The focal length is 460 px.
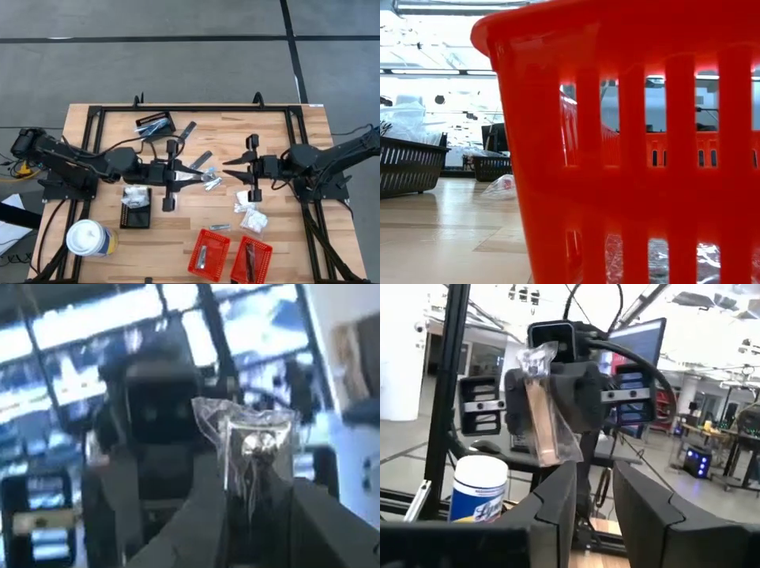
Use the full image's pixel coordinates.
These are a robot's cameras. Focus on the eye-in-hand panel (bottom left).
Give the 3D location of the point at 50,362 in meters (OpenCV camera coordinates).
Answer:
(-1.192, -0.546, 3.991)

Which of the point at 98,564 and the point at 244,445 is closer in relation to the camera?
the point at 244,445

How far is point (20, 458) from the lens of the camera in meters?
4.127

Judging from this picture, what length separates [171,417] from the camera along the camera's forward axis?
26.3cm

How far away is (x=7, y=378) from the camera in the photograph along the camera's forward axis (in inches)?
158.65

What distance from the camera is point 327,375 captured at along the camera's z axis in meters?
3.613

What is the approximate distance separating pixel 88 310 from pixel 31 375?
0.754 meters

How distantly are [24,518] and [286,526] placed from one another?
0.191m

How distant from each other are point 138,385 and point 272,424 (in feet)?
0.551

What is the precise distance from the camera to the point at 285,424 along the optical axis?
0.325 ft

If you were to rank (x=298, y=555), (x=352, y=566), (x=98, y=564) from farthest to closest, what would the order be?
(x=98, y=564) > (x=298, y=555) > (x=352, y=566)

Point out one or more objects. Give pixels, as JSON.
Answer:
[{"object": "clear-wrapped silvery sachet", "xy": [246, 449]}]

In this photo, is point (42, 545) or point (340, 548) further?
point (42, 545)

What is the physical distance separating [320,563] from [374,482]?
3.342 metres

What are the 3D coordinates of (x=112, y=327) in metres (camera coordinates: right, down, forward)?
(-0.652, -0.838, 3.911)

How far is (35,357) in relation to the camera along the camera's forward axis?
3988mm

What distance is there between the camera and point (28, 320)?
3.938 metres

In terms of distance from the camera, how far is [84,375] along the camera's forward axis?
13.036 ft
